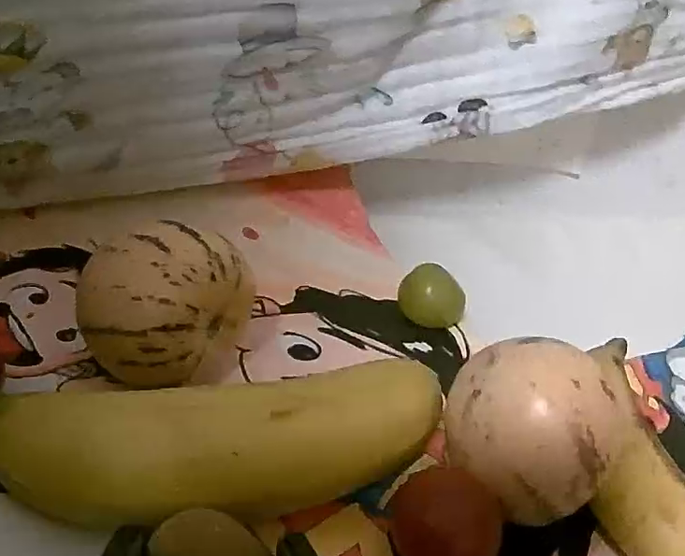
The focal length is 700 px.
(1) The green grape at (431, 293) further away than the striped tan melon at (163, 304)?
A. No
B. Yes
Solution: B
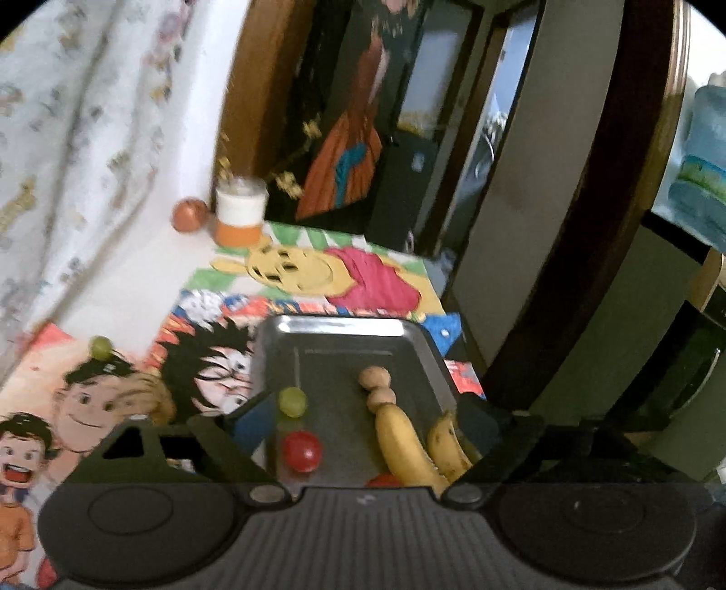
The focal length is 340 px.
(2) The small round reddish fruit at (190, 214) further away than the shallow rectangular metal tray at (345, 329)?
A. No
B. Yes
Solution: B
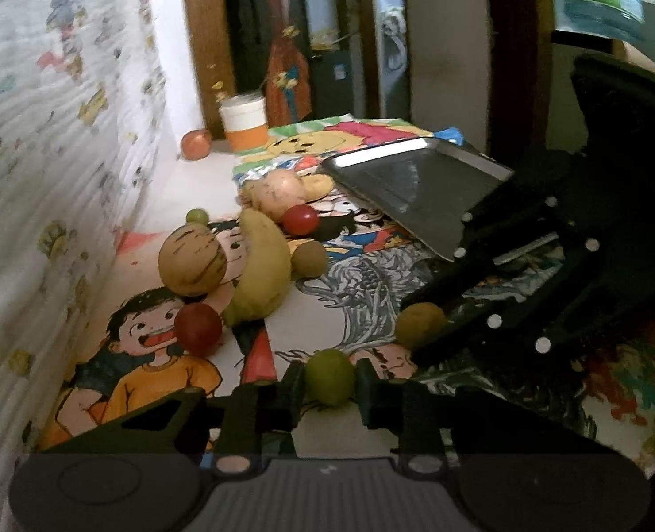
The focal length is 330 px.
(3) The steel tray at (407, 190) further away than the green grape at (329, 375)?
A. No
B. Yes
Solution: B
